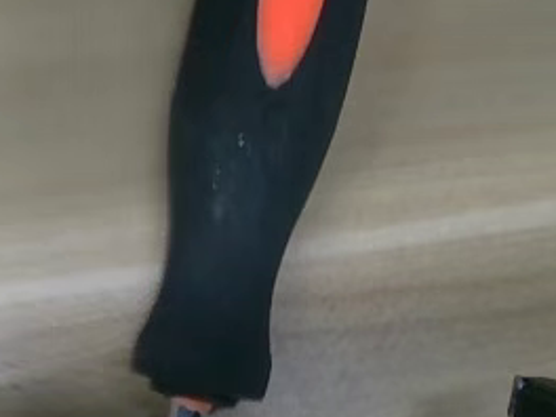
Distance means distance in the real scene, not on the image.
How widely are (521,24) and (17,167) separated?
3.17 inches

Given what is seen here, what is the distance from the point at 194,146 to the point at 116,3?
0.033 metres

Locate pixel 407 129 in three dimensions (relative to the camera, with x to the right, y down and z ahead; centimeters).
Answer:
(1.9, -1.2, 13.3)

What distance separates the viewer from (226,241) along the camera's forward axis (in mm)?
109

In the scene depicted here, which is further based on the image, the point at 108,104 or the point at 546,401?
the point at 108,104

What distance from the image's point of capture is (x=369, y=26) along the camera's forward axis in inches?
5.37

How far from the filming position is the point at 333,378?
0.120 meters

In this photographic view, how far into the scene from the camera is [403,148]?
0.132 meters

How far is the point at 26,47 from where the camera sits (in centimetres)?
12.7

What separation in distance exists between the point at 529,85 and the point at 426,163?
2.1 cm

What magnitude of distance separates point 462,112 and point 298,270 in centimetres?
3.6

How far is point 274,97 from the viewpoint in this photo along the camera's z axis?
0.111 meters

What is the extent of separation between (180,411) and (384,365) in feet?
0.101

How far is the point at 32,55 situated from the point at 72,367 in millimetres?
48

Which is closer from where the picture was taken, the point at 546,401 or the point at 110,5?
the point at 546,401

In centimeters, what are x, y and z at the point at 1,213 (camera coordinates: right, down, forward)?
(-4.0, 0.1, 11.9)

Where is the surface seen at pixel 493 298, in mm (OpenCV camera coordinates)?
(32, 14, 129)

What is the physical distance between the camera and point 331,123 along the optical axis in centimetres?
11.6

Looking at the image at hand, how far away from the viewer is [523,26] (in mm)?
140

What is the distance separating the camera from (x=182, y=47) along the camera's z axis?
5.15 inches
